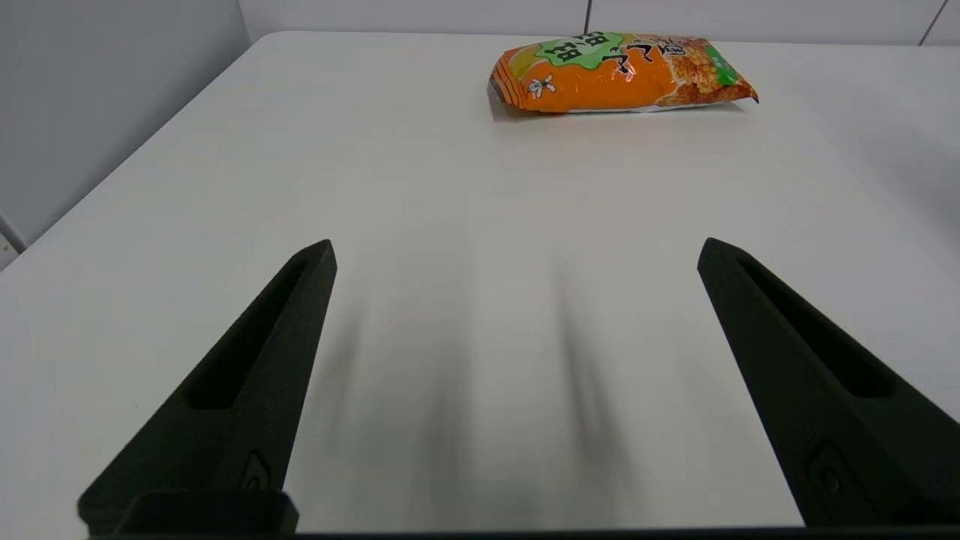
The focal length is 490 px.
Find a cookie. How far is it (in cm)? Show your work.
Location: (619, 71)
Opposite edges: (490, 78), (730, 64)
Apparent size = sqrt((730 - 490)^2 + (78 - 64)^2) = 240 px
Actual size ≈ 20.7 cm
Depth = focal length * actual size / apparent size = 490 * 20.7 / 240 = 42.3 cm
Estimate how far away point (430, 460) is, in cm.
18.6
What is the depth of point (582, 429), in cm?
19.6
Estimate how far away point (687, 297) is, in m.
0.26
